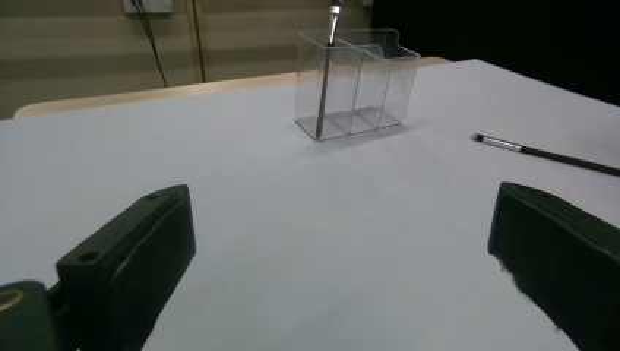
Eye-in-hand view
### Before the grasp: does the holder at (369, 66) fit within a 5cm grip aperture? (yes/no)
no

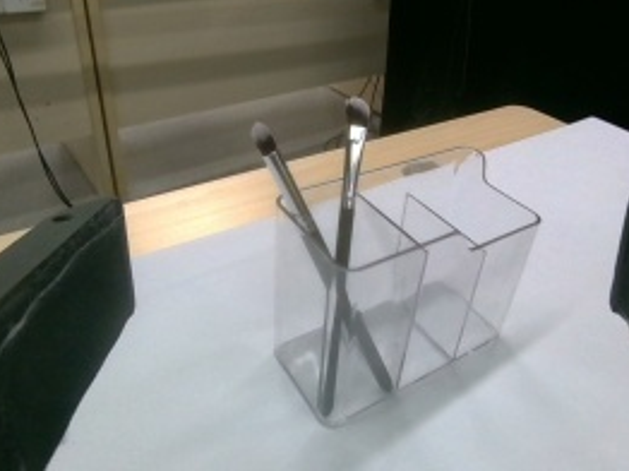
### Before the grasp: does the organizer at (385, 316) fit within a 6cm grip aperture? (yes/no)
no

